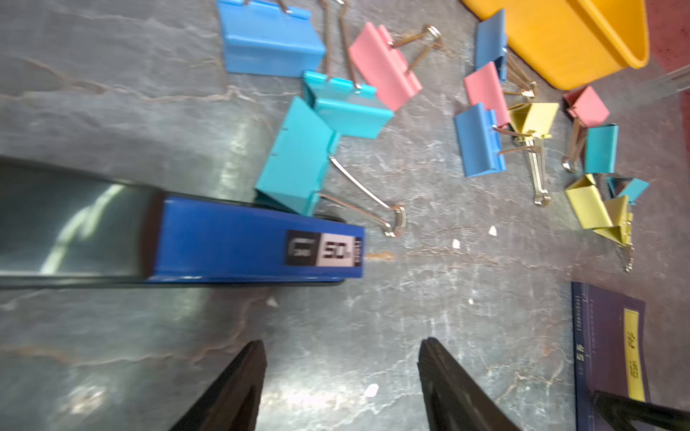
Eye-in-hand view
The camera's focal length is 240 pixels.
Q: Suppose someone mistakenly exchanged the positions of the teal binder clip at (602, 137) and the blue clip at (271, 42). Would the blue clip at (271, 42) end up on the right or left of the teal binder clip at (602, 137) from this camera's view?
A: right
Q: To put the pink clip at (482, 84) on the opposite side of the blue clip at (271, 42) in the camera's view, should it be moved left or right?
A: left
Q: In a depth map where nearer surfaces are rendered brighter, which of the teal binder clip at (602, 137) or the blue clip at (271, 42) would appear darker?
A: the teal binder clip
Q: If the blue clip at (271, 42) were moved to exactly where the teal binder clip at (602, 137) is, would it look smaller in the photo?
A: yes
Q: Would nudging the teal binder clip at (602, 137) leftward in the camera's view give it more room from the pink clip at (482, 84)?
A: no
